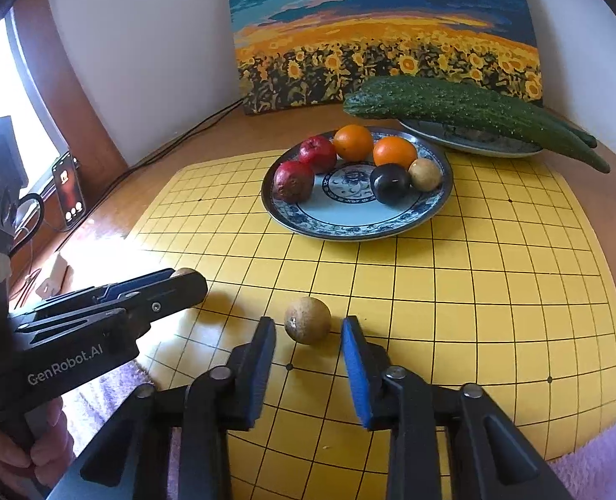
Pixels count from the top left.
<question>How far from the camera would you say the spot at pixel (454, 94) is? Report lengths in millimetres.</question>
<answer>175 mm</answer>
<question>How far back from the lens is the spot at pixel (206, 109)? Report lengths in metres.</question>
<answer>0.453 m</answer>
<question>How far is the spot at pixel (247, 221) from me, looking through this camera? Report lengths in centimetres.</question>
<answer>20.6 cm</answer>
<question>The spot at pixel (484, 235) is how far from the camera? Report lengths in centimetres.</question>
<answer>14.4 cm</answer>
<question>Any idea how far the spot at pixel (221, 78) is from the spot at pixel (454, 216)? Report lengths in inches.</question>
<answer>19.7 in</answer>
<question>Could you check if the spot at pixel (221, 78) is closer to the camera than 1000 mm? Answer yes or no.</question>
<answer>Yes</answer>
